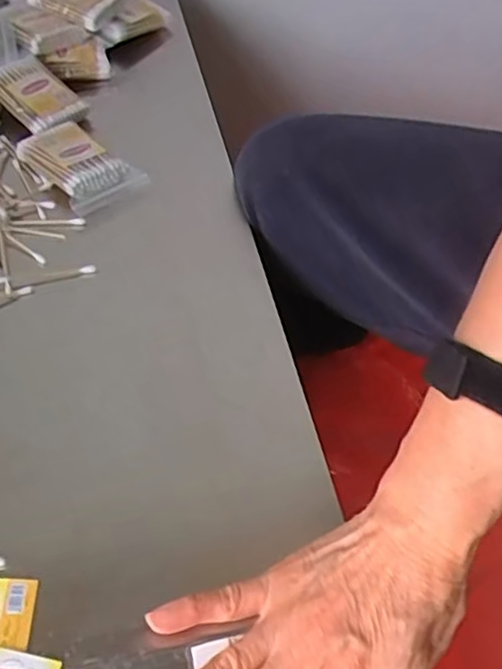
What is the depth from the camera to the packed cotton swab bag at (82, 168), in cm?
52.6
